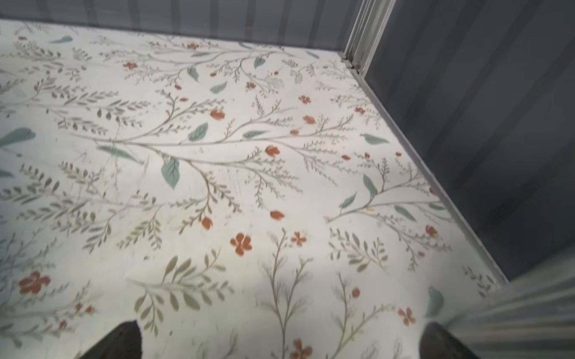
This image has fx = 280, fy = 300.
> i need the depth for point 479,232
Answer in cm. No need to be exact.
33 cm
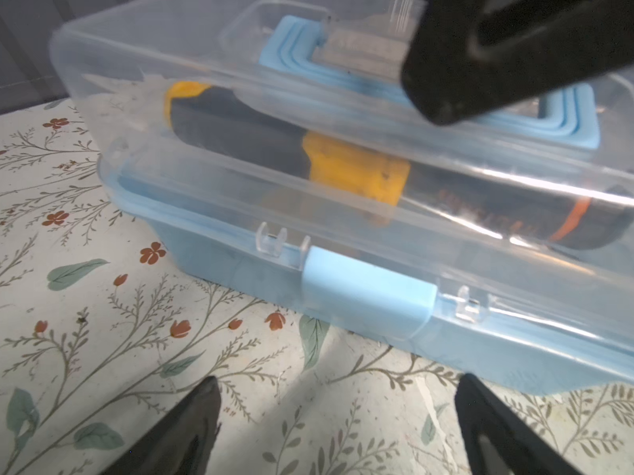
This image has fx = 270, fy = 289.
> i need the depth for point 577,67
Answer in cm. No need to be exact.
4 cm
